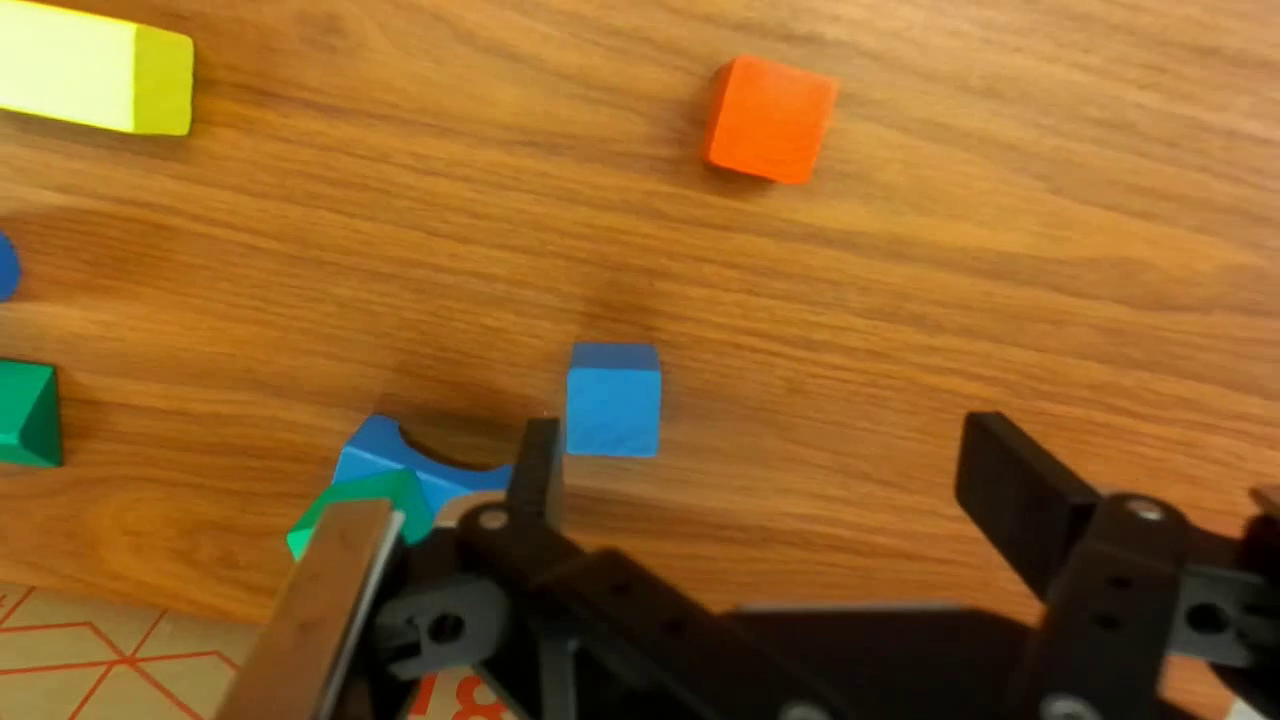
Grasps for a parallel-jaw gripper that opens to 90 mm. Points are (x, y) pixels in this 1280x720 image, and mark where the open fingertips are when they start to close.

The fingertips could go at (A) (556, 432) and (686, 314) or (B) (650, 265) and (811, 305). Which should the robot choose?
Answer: A

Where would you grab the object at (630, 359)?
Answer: [[540, 378], [690, 381]]

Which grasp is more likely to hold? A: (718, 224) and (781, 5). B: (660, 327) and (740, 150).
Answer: A

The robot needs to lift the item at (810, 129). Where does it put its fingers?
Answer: [[676, 100], [840, 144]]

